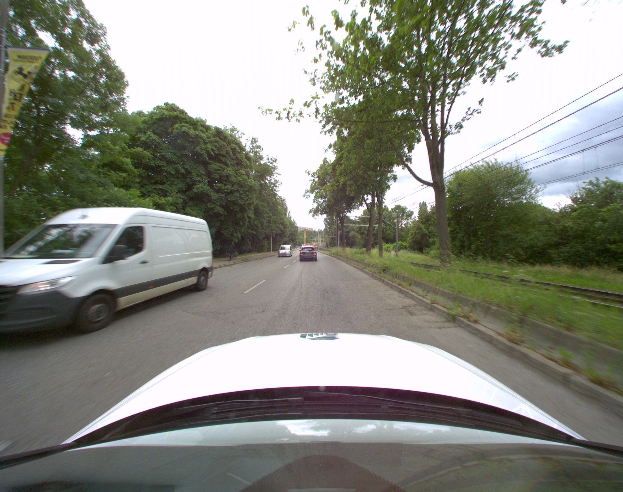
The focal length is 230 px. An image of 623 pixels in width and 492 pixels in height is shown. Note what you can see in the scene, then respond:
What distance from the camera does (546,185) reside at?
1857cm

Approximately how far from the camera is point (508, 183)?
2059cm

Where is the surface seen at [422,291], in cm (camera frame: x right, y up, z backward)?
(299, -129, -656)

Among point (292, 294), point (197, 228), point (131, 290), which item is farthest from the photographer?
point (197, 228)

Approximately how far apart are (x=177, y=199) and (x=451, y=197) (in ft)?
90.5

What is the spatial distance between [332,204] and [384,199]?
24.9ft

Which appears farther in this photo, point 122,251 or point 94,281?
point 122,251

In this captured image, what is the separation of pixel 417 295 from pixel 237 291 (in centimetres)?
564

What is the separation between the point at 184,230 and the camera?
736 centimetres

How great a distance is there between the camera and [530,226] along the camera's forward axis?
23736 millimetres

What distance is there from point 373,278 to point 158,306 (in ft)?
26.7

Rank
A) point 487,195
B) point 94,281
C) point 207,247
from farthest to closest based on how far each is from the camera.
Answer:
point 487,195
point 207,247
point 94,281

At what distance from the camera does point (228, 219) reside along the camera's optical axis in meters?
24.2

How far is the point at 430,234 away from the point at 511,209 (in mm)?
20140

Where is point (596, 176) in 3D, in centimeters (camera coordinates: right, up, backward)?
(1743, 418, -1446)

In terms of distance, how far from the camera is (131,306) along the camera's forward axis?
5152 mm

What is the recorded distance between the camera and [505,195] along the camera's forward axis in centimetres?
2233

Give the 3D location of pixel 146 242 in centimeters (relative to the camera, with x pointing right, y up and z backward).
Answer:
(-418, 6, -577)

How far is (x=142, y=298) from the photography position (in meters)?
5.47

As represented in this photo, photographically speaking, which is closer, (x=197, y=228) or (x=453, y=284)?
(x=453, y=284)

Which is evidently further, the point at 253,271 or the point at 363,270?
the point at 253,271

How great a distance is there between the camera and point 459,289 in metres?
5.43

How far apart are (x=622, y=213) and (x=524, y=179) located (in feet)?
25.1
